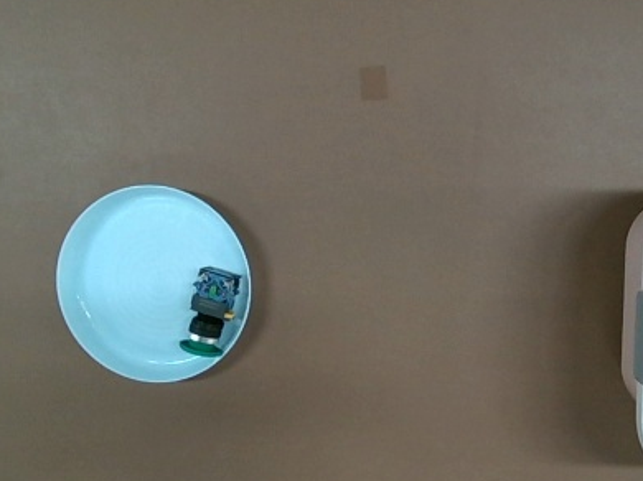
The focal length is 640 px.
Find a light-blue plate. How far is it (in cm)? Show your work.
Pixel: (134, 252)
Edge pixels: (153, 186), (153, 381)
Span in pixels = 381 - 186 = 195 px
Actual span ~ 18.3 cm
Depth = focal length * actual span / span in pixels = 640 * 18.3 / 195 = 60.1 cm
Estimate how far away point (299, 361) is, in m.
0.610
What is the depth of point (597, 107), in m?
0.563
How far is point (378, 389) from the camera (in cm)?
60.8
